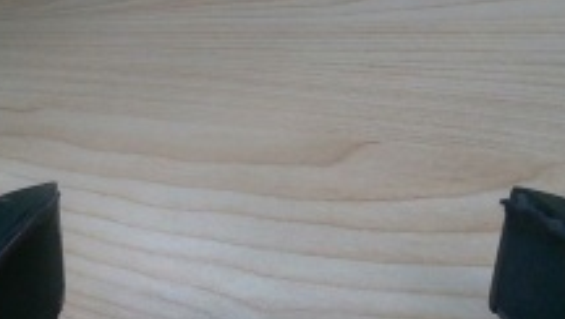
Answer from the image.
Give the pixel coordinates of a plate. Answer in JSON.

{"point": null}

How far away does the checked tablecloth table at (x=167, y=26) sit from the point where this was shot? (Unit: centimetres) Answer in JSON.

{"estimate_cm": null}

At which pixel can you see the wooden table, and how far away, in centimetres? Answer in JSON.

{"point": [349, 64], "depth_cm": 21.7}

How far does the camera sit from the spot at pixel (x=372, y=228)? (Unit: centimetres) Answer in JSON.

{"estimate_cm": 15.8}

